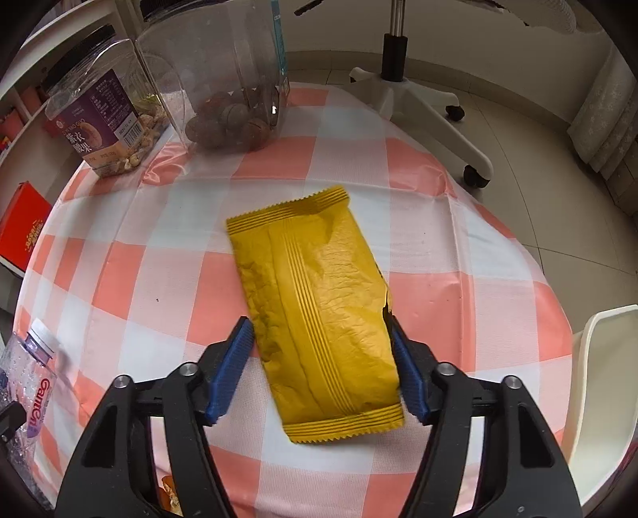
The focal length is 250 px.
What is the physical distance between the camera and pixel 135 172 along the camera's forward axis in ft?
0.625

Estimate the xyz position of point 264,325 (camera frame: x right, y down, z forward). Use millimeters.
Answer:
(-25, 30, 109)

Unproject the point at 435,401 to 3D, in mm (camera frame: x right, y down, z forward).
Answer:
(37, 45, 62)

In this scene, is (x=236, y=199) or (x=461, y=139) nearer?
(x=236, y=199)

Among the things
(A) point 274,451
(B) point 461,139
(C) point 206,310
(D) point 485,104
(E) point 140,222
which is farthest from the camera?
(D) point 485,104

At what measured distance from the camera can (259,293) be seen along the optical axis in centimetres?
11.6

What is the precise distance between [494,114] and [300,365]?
108.0 cm

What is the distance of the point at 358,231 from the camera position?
12.7 centimetres

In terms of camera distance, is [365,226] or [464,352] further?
[365,226]

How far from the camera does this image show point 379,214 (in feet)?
0.481

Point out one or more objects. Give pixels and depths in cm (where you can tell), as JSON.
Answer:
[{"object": "yellow wrapper", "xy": [315, 311], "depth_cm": 10.1}, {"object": "white bin", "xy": [598, 379]}]

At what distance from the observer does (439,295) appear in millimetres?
123

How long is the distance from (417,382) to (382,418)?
0.091 feet

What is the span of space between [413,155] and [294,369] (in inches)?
6.59

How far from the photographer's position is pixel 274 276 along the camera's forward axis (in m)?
0.114

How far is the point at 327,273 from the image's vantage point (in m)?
0.110

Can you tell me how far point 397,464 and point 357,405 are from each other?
0.052 meters

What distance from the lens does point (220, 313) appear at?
0.421ft
